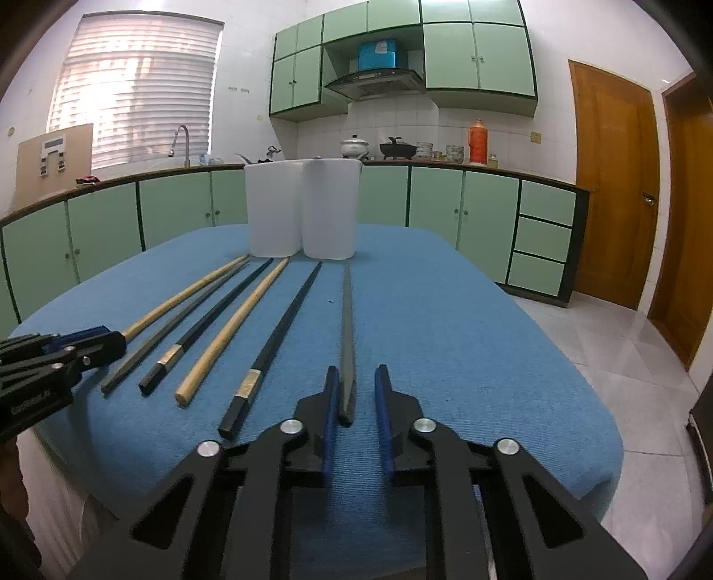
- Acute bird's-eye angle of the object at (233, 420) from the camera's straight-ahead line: 13 deg
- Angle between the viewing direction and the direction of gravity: 68 deg
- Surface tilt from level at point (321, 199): 88 deg
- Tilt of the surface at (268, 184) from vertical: 2 deg
